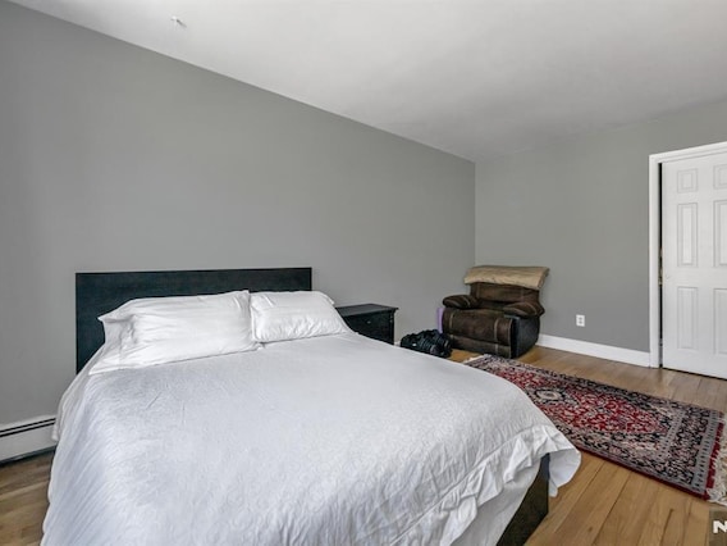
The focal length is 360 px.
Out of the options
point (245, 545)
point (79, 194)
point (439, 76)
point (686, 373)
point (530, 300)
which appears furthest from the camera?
point (530, 300)

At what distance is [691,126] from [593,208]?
1084 mm

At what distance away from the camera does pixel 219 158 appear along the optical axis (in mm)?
2814

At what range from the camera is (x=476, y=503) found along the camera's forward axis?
1.12 meters

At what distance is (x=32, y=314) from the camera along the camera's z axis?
2192mm

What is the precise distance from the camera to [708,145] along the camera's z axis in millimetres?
3120

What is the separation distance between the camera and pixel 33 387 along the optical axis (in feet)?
7.26

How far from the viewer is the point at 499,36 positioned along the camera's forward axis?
2239 mm

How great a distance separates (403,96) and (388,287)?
1.94m

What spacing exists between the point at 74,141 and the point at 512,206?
4467 mm

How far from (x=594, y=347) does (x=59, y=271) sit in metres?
4.86

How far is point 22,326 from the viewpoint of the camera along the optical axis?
7.11ft

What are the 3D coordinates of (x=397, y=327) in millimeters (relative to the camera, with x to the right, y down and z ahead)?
(405, 631, 4117)

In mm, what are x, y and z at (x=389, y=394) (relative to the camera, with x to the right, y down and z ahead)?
(105, 466, 1369)

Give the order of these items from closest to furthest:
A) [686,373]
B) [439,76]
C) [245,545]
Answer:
[245,545]
[439,76]
[686,373]

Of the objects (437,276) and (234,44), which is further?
(437,276)

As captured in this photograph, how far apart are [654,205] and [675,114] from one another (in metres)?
0.87

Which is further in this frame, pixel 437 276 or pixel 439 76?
pixel 437 276

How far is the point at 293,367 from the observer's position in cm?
178

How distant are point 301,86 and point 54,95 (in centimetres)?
161

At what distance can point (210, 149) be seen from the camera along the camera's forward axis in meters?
2.77

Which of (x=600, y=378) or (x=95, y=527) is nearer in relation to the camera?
(x=95, y=527)

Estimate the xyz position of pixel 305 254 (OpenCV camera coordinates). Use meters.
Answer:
(-0.53, -0.17, 3.32)
